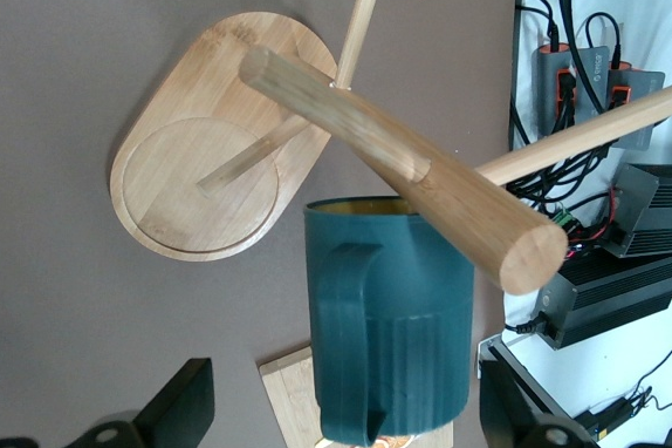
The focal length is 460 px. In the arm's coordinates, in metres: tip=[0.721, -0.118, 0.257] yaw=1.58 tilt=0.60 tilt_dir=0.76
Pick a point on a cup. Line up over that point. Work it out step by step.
Cup: pixel (390, 285)
Going straight down, the gripper lands at: (340, 376)
Error right in the image ≈ 0.026 m
Error up in the image ≈ 0.027 m
Image right, in the arm's axes = (cos(yaw), sin(yaw)) = (cos(1.58), sin(1.58)) = (-0.009, 1.000)
Image up, in the arm's axes = (-sin(yaw), cos(yaw)) = (-1.000, -0.009)
Move = error right × image right + error up × image up = 0.026 × (-0.009, 1.000) + 0.027 × (-1.000, -0.009) = (-0.027, 0.026) m
New position = tip + move = (0.721, -0.118) + (-0.027, 0.026) = (0.694, -0.092) m
Distance to move = √((-0.027)² + 0.026²) = 0.037 m
Already lined up (within 0.02 m)? 0.037 ≥ 0.02, so no
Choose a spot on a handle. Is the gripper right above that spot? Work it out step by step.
Handle: pixel (341, 341)
Going straight down, the gripper lands at: (340, 376)
Error right in the image ≈ 0.002 m
Error up in the image ≈ 0.013 m
Image right, in the arm's axes = (cos(yaw), sin(yaw)) = (cos(1.58), sin(1.58)) = (-0.009, 1.000)
Image up, in the arm's axes = (-sin(yaw), cos(yaw)) = (-1.000, -0.009)
Move = error right × image right + error up × image up = 0.002 × (-0.009, 1.000) + 0.013 × (-1.000, -0.009) = (-0.013, 0.002) m
New position = tip + move = (0.721, -0.118) + (-0.013, 0.002) = (0.708, -0.116) m
Distance to move = √((-0.013)² + 0.002²) = 0.013 m
Lined up (within 0.02 m)? 0.013 < 0.02, so yes
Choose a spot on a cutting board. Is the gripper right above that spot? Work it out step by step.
Cutting board: pixel (203, 115)
Going straight down, the gripper lands at: (340, 376)
Error right in the image ≈ -0.013 m
Error up in the image ≈ 0.035 m
Image right, in the arm's axes = (cos(yaw), sin(yaw)) = (cos(1.58), sin(1.58)) = (-0.009, 1.000)
Image up, in the arm's axes = (-sin(yaw), cos(yaw)) = (-1.000, -0.009)
Move = error right × image right + error up × image up = -0.013 × (-0.009, 1.000) + 0.035 × (-1.000, -0.009) = (-0.035, -0.013) m
New position = tip + move = (0.721, -0.118) + (-0.035, -0.013) = (0.686, -0.131) m
Distance to move = √((-0.035)² + (-0.013)²) = 0.037 m
Lined up (within 0.02 m)? 0.037 ≥ 0.02, so no
